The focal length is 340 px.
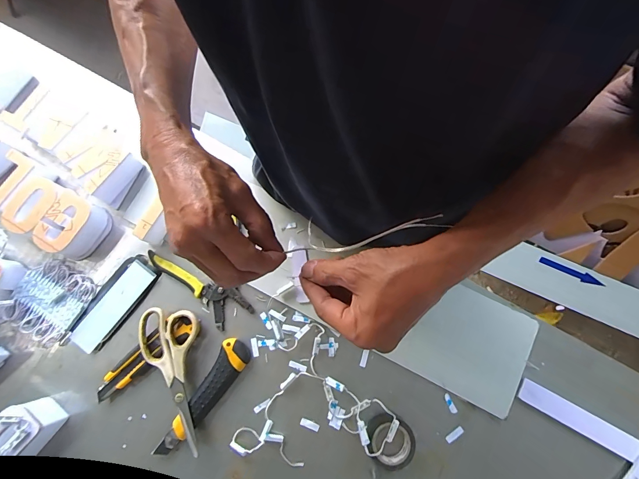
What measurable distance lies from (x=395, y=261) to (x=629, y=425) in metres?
0.460

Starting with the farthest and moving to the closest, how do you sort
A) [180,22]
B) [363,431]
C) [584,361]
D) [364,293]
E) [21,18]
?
[21,18], [584,361], [363,431], [180,22], [364,293]

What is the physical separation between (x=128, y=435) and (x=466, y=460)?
1.452ft

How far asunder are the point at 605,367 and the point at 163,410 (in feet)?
2.015

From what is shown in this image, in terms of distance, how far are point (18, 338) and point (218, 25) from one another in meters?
0.512

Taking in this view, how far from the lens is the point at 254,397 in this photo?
0.454m

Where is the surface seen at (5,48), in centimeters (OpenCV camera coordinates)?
(-54.8, -33.3, 58.9)

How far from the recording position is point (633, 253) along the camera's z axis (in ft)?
3.569

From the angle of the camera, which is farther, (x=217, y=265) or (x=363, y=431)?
(x=363, y=431)

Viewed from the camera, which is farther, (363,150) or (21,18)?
(21,18)

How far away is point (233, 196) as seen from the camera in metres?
0.276

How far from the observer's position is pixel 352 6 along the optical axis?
0.637ft

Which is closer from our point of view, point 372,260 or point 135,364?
point 372,260

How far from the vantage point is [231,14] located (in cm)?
23.4

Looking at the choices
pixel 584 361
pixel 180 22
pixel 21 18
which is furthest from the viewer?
pixel 21 18

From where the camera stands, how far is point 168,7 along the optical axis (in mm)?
323

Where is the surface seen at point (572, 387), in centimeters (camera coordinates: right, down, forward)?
(34.2, 20.0, 45.7)

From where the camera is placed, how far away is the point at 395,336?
268mm

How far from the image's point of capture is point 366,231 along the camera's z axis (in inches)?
13.81

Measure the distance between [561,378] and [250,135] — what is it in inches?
19.88

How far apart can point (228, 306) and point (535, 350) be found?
0.429 m

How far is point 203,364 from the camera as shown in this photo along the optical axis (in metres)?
0.464

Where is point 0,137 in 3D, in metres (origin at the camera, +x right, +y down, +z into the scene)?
(-0.498, -0.160, 0.528)
